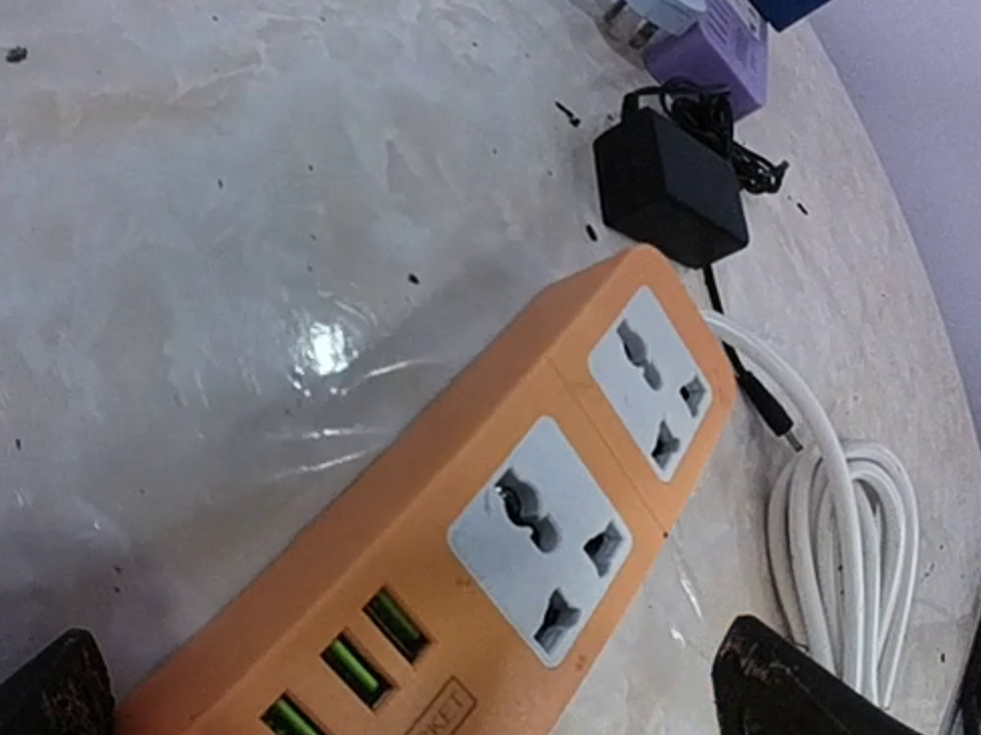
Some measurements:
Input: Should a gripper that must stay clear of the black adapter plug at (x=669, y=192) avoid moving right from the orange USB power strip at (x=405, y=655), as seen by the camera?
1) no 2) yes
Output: 2) yes
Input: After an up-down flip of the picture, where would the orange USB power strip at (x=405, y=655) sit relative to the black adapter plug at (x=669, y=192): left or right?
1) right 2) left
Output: 2) left
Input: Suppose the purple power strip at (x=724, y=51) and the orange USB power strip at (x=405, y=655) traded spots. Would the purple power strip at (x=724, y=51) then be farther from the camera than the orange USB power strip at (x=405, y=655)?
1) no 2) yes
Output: 1) no
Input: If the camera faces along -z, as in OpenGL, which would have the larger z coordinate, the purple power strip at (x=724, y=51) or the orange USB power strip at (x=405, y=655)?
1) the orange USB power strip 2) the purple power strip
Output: 1) the orange USB power strip
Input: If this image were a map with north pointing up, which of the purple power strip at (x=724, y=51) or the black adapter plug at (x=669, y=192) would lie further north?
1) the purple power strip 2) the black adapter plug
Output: 1) the purple power strip
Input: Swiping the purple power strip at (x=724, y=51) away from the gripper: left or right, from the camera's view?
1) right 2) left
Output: 1) right
